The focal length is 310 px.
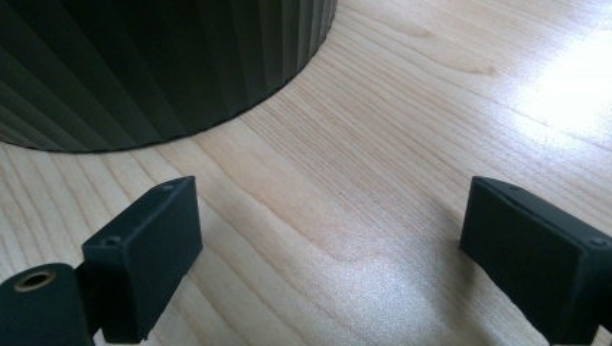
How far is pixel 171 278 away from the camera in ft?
0.242

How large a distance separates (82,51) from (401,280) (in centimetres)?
10.7

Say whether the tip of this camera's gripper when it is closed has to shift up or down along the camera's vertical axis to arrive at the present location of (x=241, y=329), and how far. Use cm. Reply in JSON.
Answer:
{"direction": "down", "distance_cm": 3.6}

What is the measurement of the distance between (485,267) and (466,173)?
40mm

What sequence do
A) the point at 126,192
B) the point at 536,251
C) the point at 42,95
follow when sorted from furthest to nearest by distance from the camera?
1. the point at 126,192
2. the point at 42,95
3. the point at 536,251

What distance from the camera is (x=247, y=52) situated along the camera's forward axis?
103 mm

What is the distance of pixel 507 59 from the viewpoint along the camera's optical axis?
0.138 m

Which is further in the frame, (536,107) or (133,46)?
(536,107)

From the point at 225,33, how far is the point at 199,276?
7.3cm

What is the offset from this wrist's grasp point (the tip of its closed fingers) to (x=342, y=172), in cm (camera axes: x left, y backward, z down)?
(-0.5, 0.1, -0.9)

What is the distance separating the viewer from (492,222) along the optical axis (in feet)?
0.248

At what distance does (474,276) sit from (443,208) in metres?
0.023

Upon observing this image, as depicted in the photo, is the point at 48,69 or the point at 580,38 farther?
the point at 580,38

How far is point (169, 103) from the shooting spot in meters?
0.101

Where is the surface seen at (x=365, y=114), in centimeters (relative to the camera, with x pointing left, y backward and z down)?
(-2.4, -12.4, -2.3)

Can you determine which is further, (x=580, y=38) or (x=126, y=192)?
(x=580, y=38)

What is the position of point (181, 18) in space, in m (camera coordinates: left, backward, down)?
(0.032, -0.081, -0.041)

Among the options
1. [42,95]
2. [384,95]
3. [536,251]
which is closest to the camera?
[536,251]

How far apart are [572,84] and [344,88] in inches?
3.79

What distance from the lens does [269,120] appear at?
0.401 feet

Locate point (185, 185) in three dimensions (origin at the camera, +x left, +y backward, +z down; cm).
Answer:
(3.0, -8.0, 0.3)

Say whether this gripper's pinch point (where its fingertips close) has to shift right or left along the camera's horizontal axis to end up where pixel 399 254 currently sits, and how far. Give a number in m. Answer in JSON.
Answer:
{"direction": "right", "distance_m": 0.020}

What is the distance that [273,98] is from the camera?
0.127 m

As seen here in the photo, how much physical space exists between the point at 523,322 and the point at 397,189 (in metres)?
0.051

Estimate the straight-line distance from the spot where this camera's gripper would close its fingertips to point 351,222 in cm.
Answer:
1.4

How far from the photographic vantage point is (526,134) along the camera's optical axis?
0.119 metres

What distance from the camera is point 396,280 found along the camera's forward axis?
9.4 cm
